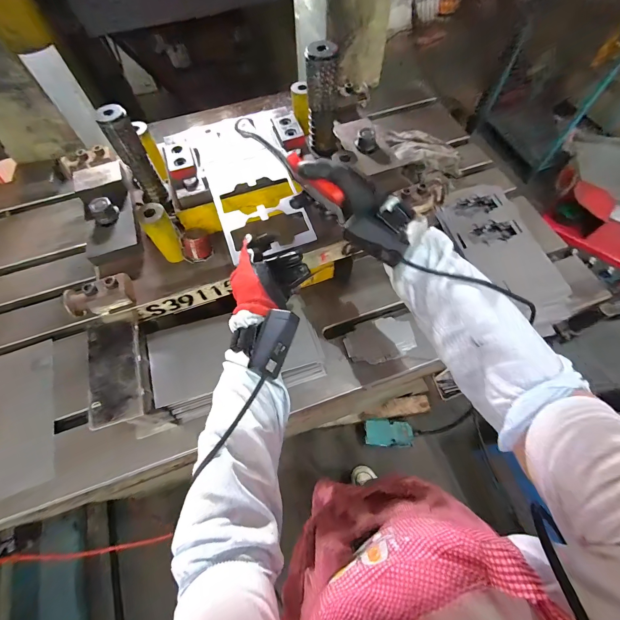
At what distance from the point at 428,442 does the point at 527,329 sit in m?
1.305

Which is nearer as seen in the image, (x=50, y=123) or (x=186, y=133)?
(x=186, y=133)

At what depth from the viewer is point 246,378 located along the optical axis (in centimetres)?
33.0

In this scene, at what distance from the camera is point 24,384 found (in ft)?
1.894

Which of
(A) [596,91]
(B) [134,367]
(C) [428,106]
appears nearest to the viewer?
(B) [134,367]

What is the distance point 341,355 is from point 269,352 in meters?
0.283

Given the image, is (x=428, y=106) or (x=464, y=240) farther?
(x=428, y=106)

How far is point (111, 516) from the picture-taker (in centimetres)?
132.5

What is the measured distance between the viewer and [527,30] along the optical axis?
6.167 ft

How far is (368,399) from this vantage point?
1358mm

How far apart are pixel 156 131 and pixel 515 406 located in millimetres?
1413

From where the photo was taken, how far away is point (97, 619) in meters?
1.092

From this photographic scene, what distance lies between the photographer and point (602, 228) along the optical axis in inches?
39.22

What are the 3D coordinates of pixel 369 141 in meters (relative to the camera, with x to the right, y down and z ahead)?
(0.109, -0.309, 0.577)

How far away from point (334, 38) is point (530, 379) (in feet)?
3.124

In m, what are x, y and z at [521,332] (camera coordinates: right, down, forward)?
(0.201, 0.022, 0.300)

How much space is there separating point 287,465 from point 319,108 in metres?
1.220

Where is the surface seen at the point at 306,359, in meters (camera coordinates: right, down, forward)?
(-0.005, 0.086, 0.549)

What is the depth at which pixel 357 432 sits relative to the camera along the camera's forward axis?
1.366 m

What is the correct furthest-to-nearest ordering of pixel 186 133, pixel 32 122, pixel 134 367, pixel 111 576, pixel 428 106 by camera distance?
pixel 111 576 > pixel 428 106 > pixel 32 122 > pixel 186 133 > pixel 134 367

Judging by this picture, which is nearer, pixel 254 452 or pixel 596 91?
pixel 254 452

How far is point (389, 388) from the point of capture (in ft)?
4.411

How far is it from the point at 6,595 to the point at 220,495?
993mm
